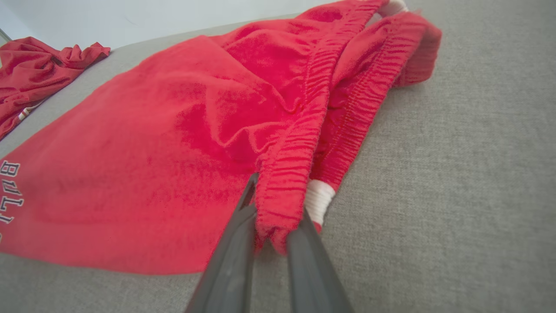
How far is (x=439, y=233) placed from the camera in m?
0.095

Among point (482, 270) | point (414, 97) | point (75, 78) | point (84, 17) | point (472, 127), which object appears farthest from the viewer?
point (84, 17)

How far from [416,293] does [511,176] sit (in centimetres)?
7.9

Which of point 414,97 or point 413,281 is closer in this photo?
point 413,281

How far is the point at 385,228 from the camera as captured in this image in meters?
0.101

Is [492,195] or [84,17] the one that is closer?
[492,195]

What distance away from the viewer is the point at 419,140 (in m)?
0.125

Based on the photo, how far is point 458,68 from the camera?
0.528 feet

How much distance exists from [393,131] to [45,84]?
0.496m

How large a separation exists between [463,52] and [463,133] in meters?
0.104

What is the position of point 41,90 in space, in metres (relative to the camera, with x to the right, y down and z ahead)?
(-0.371, -0.131, 0.313)

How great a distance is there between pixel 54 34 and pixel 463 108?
979 millimetres

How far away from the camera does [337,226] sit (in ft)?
0.348

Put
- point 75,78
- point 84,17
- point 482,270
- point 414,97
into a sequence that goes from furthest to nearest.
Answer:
point 84,17 → point 75,78 → point 414,97 → point 482,270

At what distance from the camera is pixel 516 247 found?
85 mm

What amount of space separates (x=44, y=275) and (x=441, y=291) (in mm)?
221

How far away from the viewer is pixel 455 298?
8.1 cm

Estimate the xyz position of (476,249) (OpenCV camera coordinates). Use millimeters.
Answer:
(84, 32, 88)

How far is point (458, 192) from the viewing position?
0.338 feet

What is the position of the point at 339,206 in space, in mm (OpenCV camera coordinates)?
(32, 17, 111)

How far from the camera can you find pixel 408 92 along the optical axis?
0.153 metres

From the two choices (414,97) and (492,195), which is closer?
(492,195)

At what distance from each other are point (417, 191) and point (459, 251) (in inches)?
1.25
